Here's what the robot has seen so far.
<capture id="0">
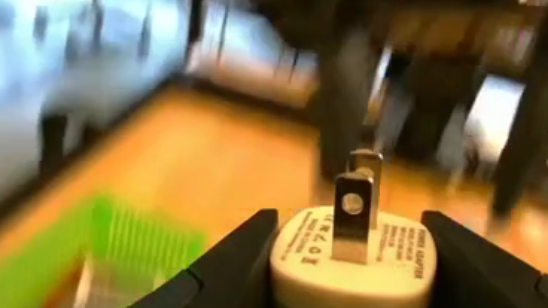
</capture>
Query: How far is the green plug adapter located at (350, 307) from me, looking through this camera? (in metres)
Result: 0.08
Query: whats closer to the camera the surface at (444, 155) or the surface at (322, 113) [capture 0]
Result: surface at (322, 113)
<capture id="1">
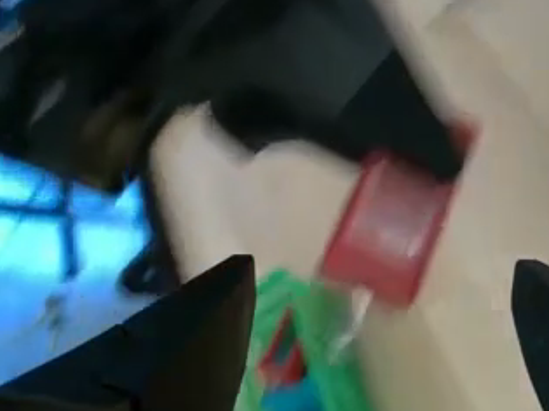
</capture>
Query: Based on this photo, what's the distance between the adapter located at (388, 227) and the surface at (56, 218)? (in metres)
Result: 3.26
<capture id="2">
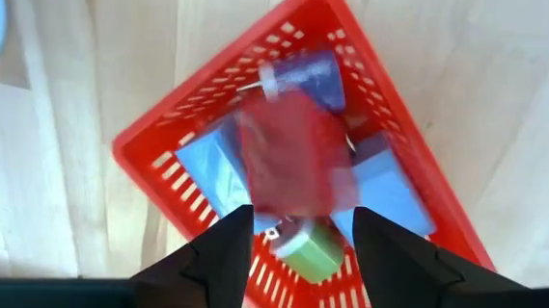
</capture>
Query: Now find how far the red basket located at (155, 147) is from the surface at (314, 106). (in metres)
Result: 0.08
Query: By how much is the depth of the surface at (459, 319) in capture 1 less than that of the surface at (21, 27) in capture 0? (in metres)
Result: 2.58
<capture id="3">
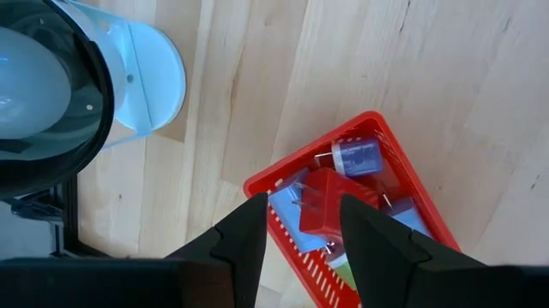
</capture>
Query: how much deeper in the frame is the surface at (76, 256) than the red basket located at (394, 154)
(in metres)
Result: 0.18
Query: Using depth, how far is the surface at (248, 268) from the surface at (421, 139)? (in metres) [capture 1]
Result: 0.07
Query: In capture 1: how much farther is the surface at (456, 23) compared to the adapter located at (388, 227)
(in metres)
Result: 0.23
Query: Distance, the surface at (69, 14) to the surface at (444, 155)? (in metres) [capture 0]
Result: 3.00
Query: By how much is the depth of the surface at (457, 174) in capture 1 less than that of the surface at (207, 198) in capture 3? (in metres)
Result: 0.15
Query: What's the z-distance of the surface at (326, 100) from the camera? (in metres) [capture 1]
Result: 0.14
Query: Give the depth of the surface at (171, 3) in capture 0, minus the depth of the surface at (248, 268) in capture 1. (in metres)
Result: 3.00
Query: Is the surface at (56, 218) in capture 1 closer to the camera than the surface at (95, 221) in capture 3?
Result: no
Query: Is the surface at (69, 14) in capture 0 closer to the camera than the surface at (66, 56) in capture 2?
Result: no
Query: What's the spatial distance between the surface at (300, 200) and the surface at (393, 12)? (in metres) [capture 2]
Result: 0.10
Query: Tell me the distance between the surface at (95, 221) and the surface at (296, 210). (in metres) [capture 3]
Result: 0.29
